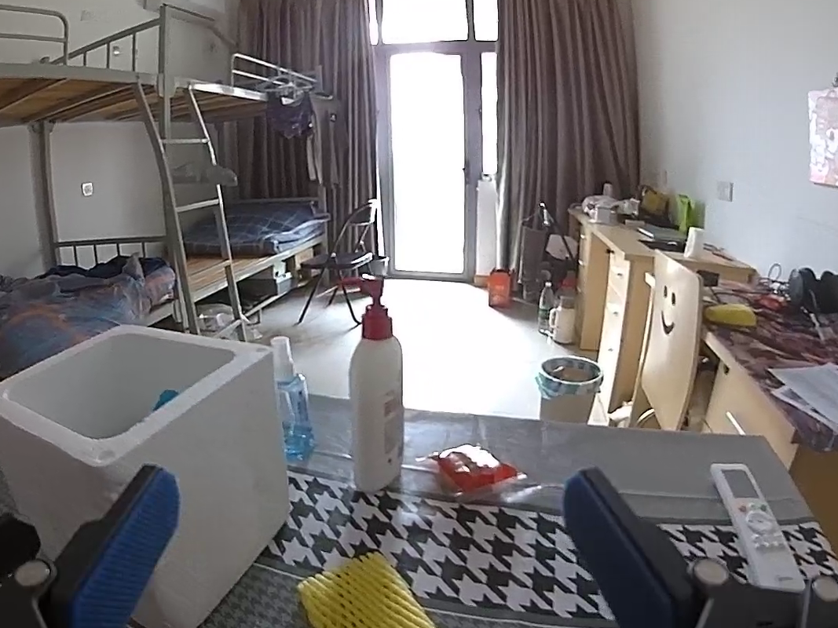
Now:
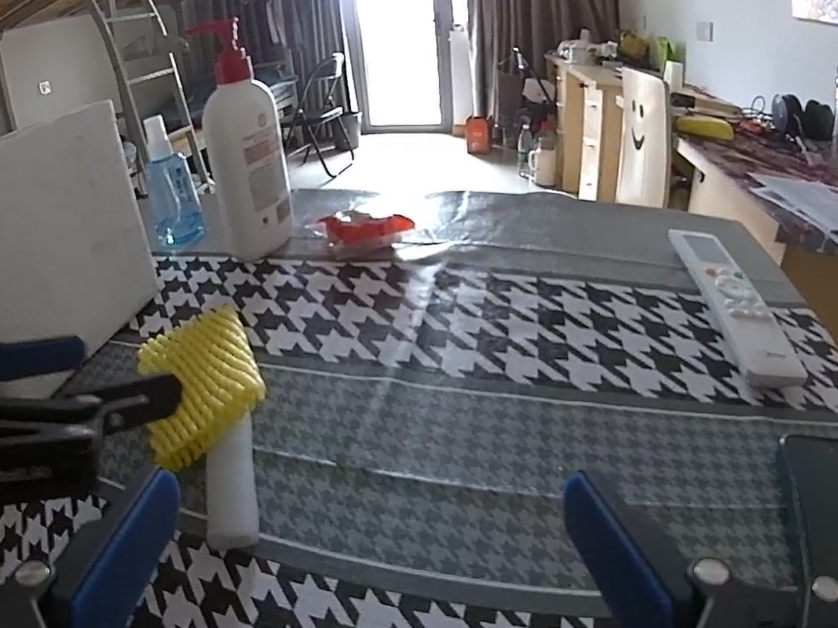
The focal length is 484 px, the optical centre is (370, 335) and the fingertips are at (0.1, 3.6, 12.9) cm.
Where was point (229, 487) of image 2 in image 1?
out of view
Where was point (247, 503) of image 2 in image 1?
out of view
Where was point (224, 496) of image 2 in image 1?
out of view
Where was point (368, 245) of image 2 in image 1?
[481, 492]
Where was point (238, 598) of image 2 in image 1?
out of view
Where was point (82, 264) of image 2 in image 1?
[244, 499]
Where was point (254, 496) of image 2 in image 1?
out of view
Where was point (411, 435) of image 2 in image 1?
out of view
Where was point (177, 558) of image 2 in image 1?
out of view
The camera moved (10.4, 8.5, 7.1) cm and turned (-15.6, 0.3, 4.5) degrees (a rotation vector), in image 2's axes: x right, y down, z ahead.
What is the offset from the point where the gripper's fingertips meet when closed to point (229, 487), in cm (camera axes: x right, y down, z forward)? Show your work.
In image 1: out of view, so can't triangulate
Estimated depth ≈ 19.5 cm
Right of the camera ≈ -6.1 cm
Down from the camera ≈ 6.5 cm
Offset = (right, down, depth) - fingertips = (-6.1, 6.5, 19.5) - (0.1, 3.6, 12.9) = (-6.2, 2.9, 6.6) cm
Between the fingers? no
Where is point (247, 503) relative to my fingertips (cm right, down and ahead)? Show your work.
In image 1: out of view, so can't triangulate
Estimated depth ≈ 18.9 cm
Right of the camera ≈ -5.2 cm
Down from the camera ≈ 7.0 cm
Offset = (right, down, depth) - fingertips = (-5.2, 7.0, 18.9) - (0.1, 3.6, 12.9) = (-5.3, 3.4, 6.0) cm
Between the fingers? no
